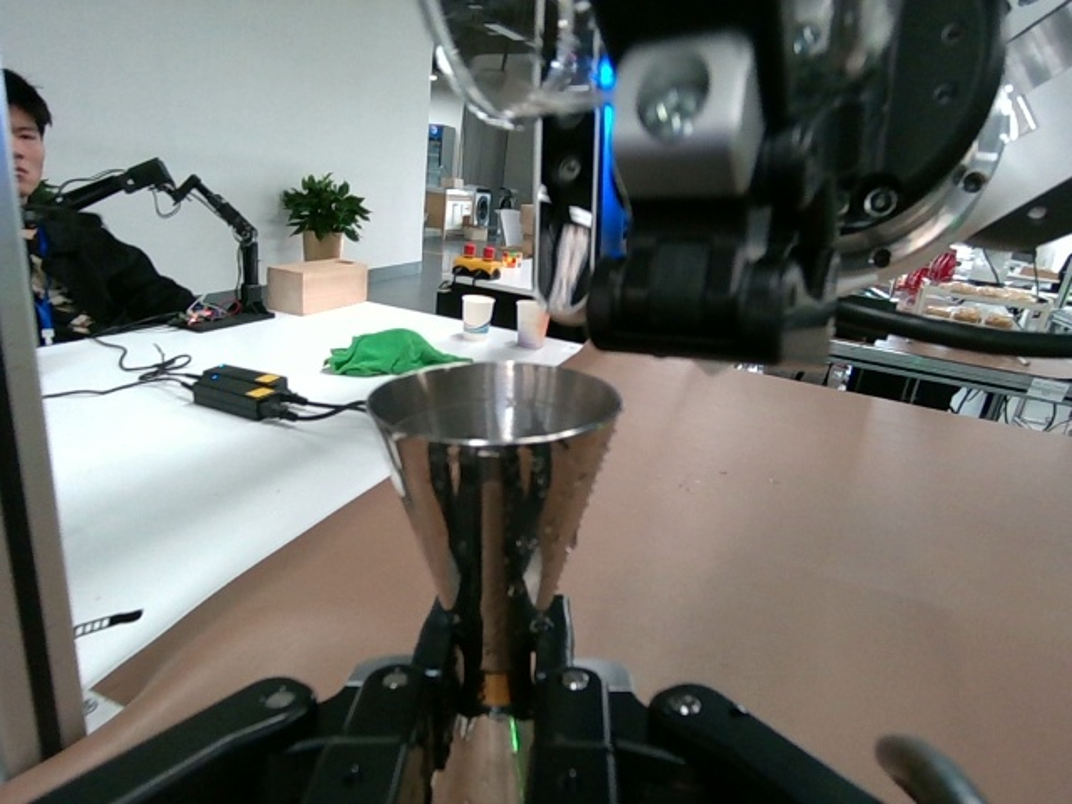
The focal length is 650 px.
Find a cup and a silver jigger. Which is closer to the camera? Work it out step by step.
Cup: at (478, 305), depth ≈ 133.4 cm
Silver jigger: at (496, 444), depth ≈ 10.3 cm
Comparison: 10.3 < 133.4
Answer: silver jigger
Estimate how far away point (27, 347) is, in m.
0.269
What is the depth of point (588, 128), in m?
0.173
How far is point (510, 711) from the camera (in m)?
0.133
